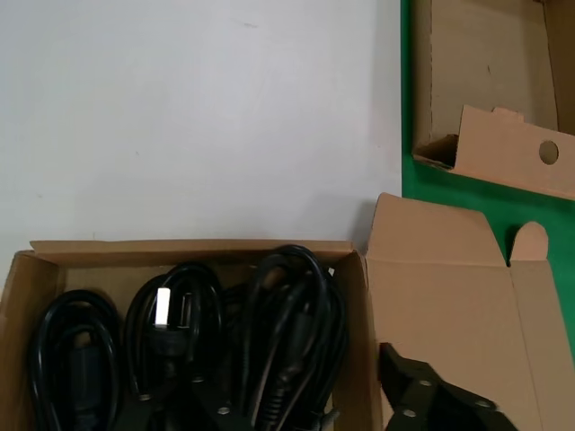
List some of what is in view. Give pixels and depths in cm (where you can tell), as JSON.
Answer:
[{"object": "cords", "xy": [287, 314]}, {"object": "box", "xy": [180, 249], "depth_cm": 20.0}]

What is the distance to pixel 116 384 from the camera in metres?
0.193

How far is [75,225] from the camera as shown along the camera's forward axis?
23.6 centimetres

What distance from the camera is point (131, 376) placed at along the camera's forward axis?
0.642ft

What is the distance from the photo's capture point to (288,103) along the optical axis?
0.297m

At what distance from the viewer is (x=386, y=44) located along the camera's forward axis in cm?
33.8

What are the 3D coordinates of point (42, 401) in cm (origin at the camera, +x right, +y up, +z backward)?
(-12.6, -9.4, -17.7)

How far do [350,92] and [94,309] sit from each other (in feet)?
0.854

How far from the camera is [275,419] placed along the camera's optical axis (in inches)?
7.58

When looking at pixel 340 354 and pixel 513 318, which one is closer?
pixel 340 354

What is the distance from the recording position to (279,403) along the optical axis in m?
0.195

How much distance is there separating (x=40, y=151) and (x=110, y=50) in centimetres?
9.4

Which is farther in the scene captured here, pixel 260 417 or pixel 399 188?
pixel 399 188

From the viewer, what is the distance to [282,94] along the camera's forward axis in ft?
0.975

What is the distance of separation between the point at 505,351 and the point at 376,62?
0.277 metres

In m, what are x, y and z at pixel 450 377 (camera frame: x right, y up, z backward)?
(0.121, -0.121, -0.263)

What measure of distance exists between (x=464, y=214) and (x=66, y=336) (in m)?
0.304

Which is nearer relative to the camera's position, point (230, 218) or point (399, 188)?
point (230, 218)
